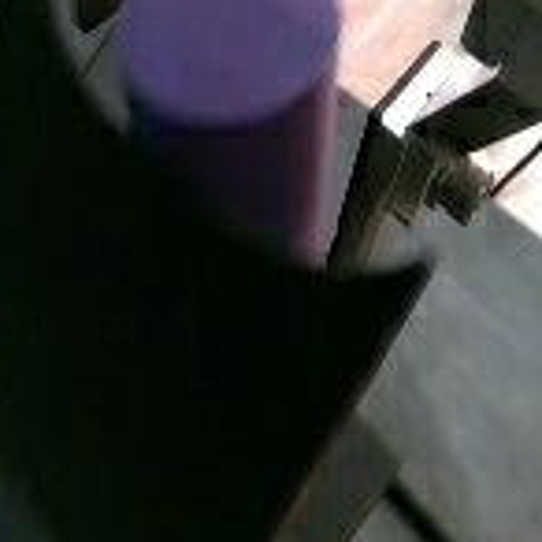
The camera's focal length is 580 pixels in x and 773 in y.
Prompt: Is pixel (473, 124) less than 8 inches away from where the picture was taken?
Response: Yes.

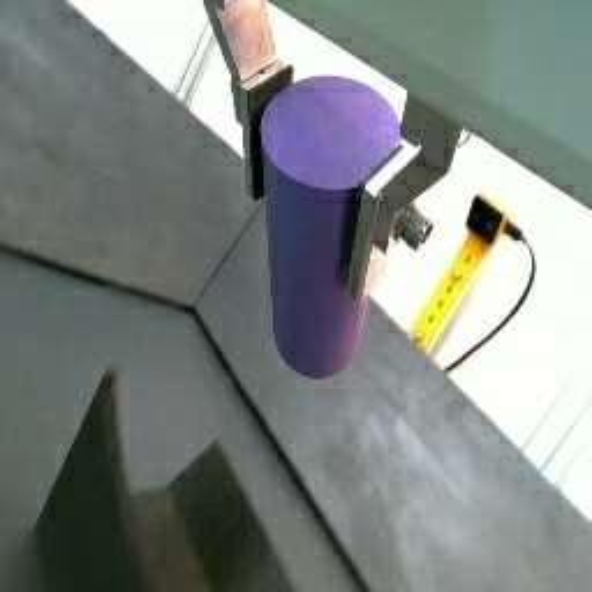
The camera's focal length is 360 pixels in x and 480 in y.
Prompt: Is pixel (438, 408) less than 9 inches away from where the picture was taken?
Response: No.

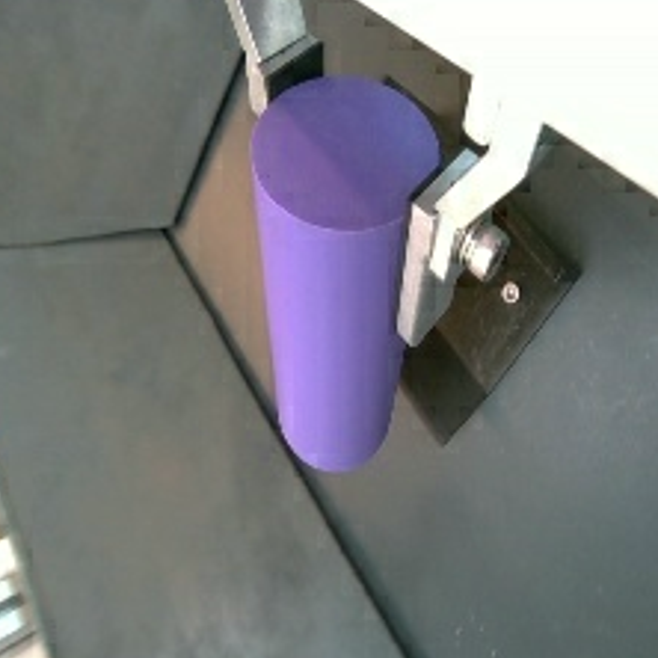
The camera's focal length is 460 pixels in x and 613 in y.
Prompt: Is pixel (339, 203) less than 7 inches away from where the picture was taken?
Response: Yes.

